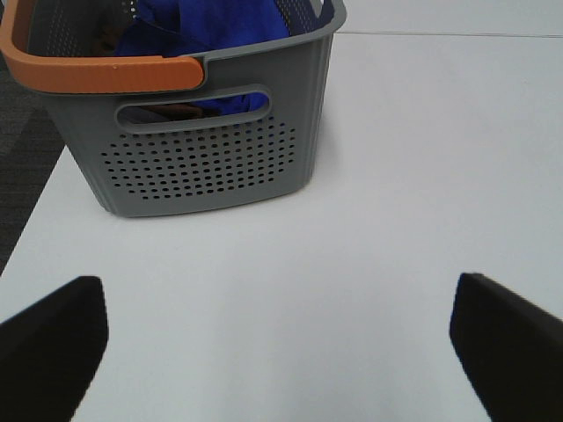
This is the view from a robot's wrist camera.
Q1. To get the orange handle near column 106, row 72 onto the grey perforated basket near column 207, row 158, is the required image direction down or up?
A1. down

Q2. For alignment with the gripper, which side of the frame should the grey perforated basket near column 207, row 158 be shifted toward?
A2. right

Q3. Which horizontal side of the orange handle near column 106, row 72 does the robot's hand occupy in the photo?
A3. right

